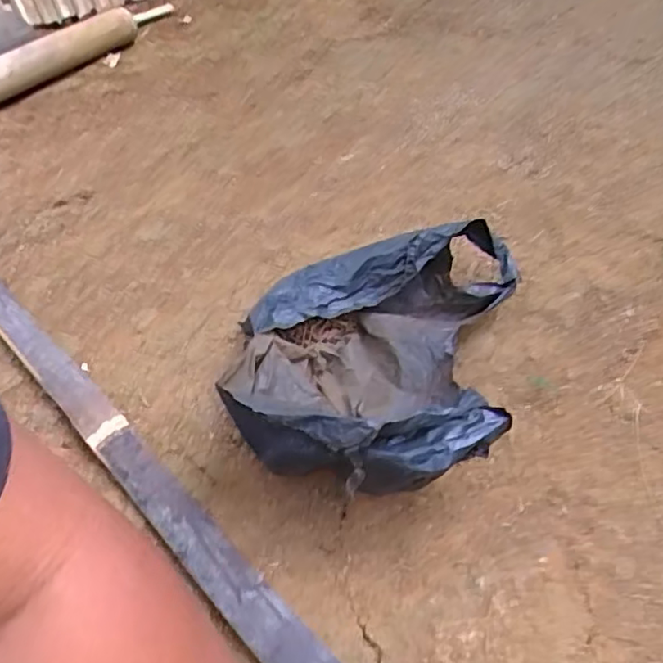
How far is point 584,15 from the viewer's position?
1025 mm

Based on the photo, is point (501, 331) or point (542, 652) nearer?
point (542, 652)

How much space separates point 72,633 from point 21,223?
708 millimetres

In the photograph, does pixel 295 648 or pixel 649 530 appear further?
pixel 649 530

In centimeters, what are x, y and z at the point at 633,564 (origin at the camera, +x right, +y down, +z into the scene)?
(21.8, 16.8, 45.1)

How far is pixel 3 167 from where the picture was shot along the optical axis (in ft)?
3.033

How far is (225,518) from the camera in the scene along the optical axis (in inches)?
19.61

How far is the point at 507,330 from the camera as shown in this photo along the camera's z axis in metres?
0.591

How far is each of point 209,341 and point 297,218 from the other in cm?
20.3

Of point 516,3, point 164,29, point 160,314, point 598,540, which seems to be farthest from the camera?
point 164,29

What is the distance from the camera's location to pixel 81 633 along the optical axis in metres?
0.216

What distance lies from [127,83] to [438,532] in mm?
934

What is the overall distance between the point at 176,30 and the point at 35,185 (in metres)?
0.574

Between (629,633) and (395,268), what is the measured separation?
0.338 metres

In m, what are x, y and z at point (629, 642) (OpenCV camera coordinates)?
(0.199, 0.208, 0.418)

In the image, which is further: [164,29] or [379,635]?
[164,29]

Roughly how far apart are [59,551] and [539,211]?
24.59 inches

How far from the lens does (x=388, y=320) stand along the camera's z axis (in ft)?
1.921

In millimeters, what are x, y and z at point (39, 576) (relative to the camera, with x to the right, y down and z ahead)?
(-98, 82, 210)

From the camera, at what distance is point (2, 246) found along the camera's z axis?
2.507 ft

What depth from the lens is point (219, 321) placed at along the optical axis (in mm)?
642

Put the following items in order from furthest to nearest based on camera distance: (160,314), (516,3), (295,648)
(516,3)
(160,314)
(295,648)

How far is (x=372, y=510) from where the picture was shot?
1.649 feet
